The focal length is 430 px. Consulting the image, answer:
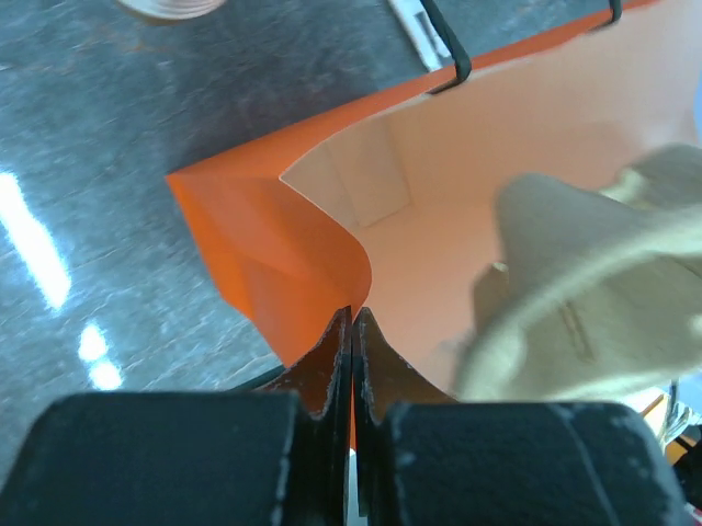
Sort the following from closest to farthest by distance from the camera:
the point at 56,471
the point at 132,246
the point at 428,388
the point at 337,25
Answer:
1. the point at 56,471
2. the point at 428,388
3. the point at 132,246
4. the point at 337,25

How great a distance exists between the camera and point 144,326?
1.172ft

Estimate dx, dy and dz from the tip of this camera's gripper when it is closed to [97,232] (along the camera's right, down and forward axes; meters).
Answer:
(-0.196, -0.043, 0.175)

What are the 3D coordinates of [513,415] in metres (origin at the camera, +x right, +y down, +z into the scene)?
(0.012, 0.012, 0.033)

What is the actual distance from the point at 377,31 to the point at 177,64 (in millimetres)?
180

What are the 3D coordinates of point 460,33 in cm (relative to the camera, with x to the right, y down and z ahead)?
(10.4, -23.5, 43.3)

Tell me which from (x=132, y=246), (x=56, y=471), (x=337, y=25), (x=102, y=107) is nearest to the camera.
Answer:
(x=56, y=471)

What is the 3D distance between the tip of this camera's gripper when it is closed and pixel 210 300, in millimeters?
264

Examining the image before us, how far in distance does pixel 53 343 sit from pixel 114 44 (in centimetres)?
22.7

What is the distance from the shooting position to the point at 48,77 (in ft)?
0.94

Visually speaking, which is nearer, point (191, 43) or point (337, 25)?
point (191, 43)

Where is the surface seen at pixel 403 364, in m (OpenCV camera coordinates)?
(0.010, 0.022, 0.096)

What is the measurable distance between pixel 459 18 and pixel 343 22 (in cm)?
13.1

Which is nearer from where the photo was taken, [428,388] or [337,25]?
[428,388]

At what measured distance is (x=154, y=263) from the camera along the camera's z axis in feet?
1.15

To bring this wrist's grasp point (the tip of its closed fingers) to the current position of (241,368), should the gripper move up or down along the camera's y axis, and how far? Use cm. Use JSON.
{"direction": "down", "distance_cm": 8.1}

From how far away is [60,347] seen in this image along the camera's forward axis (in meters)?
0.33

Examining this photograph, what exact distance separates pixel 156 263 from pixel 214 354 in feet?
0.33

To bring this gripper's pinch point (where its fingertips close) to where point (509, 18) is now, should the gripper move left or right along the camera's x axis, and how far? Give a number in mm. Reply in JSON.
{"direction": "right", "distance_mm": 165}

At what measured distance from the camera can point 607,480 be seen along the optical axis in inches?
1.17

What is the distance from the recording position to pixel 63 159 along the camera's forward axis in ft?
0.99

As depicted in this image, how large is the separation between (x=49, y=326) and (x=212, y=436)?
36.9cm

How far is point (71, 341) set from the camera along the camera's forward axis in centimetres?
33.4

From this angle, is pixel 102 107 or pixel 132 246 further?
pixel 132 246

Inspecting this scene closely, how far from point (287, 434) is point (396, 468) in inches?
0.39

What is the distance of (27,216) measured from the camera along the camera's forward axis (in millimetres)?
301

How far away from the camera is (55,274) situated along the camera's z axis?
31.8 cm
